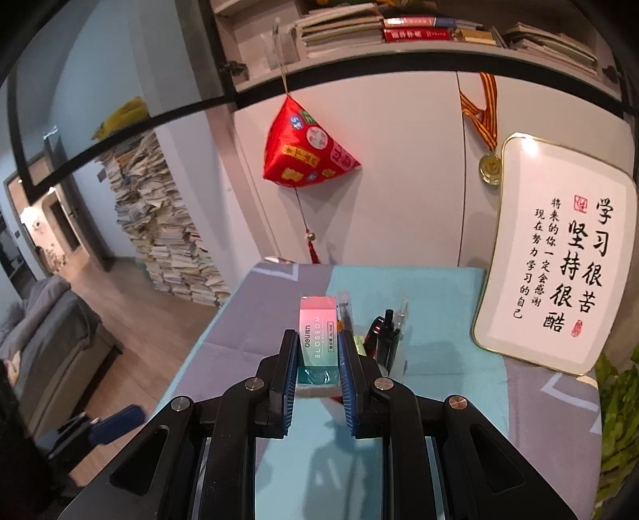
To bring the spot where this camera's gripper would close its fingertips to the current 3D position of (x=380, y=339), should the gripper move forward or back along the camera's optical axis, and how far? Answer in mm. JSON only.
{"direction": "forward", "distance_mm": 28}

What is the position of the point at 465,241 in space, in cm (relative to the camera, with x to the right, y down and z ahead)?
(35.3, -7.6, 51.1)

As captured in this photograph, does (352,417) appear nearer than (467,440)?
No

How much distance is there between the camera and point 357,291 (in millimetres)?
363

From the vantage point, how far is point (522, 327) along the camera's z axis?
198 millimetres

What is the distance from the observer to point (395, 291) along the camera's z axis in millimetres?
344

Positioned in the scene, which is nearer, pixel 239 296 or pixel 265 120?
pixel 239 296

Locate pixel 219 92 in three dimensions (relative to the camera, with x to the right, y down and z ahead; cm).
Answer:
(-24.0, -43.9, 44.5)

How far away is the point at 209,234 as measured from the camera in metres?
0.725

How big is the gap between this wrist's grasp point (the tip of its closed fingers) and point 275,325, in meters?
0.230

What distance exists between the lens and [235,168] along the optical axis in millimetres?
569

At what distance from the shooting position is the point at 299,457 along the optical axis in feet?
0.649

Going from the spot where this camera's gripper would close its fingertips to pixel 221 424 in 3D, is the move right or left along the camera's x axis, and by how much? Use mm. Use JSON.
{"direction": "left", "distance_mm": 29}

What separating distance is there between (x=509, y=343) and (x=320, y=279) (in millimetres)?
298

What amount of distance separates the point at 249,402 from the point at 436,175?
0.521 metres

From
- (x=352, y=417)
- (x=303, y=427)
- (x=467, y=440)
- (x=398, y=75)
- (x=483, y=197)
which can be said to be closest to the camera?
(x=467, y=440)

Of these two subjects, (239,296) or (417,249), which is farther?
(417,249)

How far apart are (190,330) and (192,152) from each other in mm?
929

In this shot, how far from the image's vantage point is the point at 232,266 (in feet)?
2.600

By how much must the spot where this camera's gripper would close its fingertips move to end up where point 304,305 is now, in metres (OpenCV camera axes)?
(-0.008, -0.019, 0.002)

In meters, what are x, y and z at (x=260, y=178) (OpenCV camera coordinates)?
(-0.149, -0.248, 0.599)

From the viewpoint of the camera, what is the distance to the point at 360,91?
38.1 cm

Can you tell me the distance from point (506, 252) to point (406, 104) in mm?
346

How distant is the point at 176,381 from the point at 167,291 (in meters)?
1.378

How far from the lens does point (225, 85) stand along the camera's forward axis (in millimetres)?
441

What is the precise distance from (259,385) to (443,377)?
9.02 inches

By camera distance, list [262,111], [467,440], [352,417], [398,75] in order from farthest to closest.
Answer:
1. [262,111]
2. [398,75]
3. [352,417]
4. [467,440]
